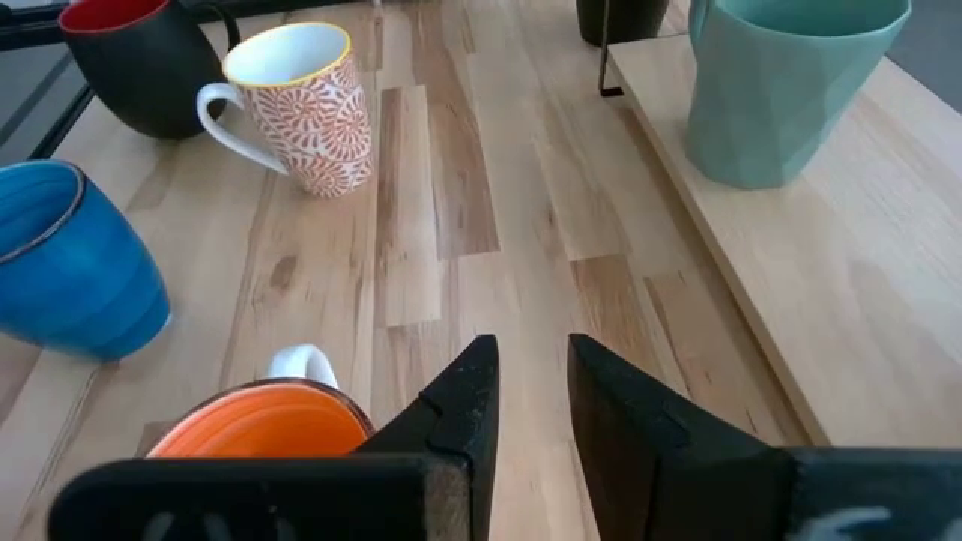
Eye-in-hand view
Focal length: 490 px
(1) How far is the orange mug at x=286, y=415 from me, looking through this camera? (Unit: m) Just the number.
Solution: 0.181
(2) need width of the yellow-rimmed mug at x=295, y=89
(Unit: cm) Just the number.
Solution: 10.9
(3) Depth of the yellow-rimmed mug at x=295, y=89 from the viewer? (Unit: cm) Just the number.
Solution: 30.5
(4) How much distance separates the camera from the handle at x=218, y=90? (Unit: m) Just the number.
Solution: 0.321
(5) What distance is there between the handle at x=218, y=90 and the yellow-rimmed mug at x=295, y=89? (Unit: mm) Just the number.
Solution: 60
